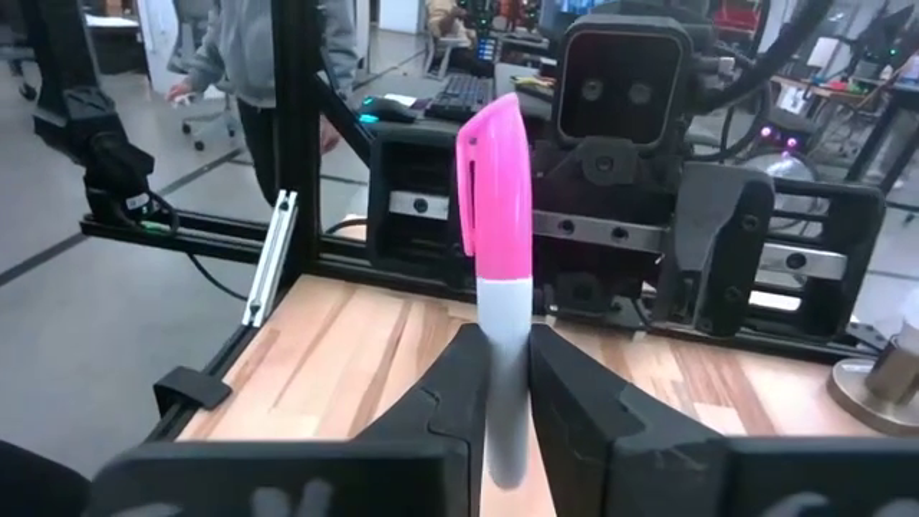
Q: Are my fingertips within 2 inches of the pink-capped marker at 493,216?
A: yep
